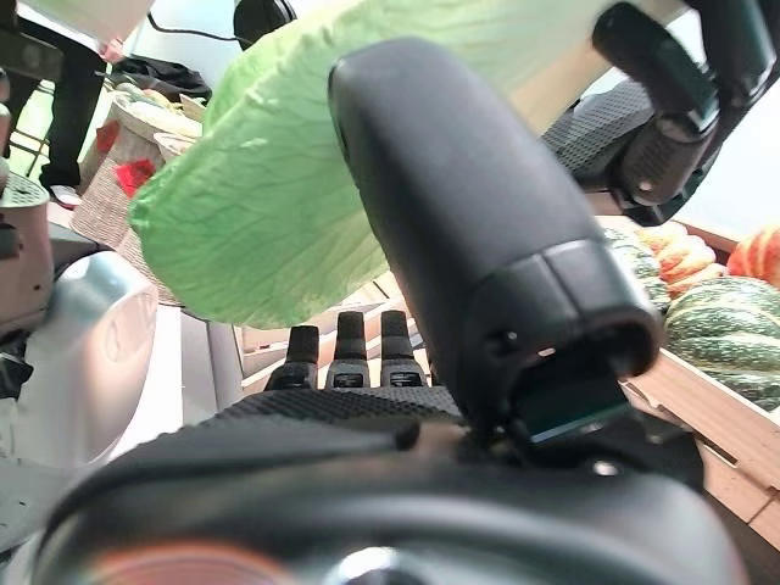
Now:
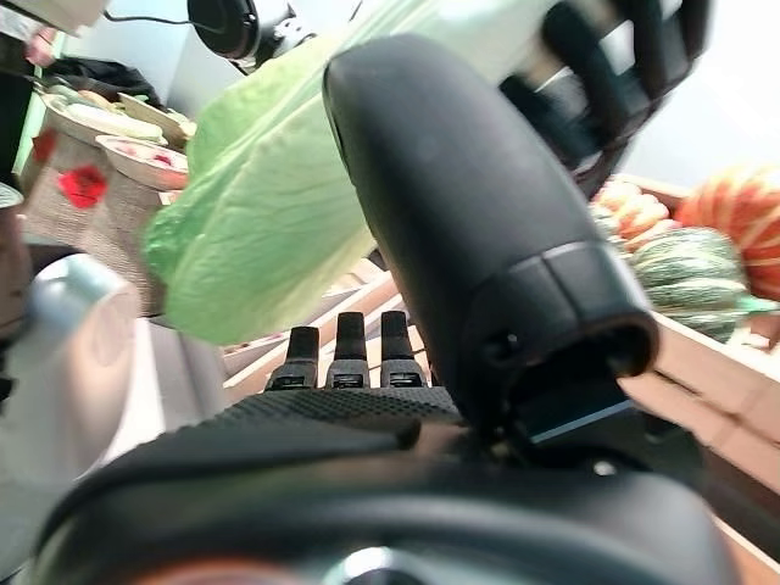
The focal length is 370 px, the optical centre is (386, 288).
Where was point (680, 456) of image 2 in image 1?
on the gripper
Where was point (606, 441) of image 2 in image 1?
on the gripper
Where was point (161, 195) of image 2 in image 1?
hidden
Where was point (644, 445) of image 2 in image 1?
on the gripper
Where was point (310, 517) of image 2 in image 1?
on the gripper
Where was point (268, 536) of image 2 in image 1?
on the gripper
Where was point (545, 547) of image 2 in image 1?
on the gripper
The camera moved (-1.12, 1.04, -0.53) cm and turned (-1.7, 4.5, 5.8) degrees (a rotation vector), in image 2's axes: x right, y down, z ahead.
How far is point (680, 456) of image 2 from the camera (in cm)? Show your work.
In image 1: it moves with the camera, so can't triangulate
Depth by eye ≈ 5.6 cm
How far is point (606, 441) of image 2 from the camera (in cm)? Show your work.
In image 1: it moves with the camera, so can't triangulate
Depth by eye ≈ 5.6 cm
